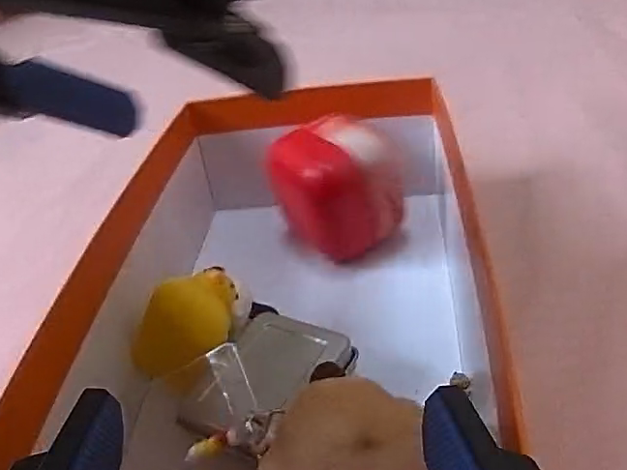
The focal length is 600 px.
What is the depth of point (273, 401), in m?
0.186
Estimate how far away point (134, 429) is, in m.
0.210
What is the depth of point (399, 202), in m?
0.266
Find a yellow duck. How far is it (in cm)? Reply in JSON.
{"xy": [186, 324], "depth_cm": 20.2}
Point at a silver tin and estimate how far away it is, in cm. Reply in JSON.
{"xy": [287, 353], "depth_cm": 20.3}
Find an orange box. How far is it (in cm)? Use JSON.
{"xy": [118, 227], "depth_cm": 22.0}
